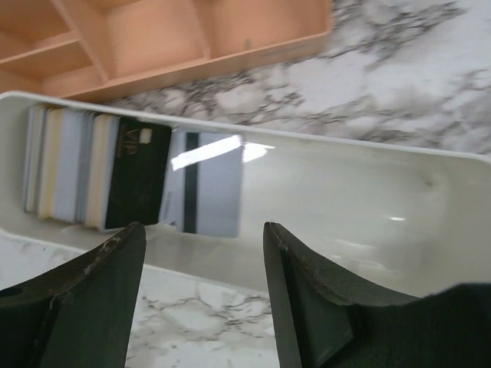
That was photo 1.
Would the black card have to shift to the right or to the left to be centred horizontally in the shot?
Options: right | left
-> right
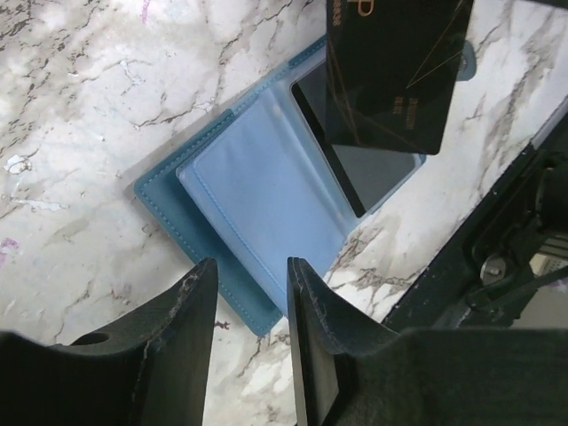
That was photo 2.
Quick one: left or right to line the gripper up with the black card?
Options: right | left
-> right
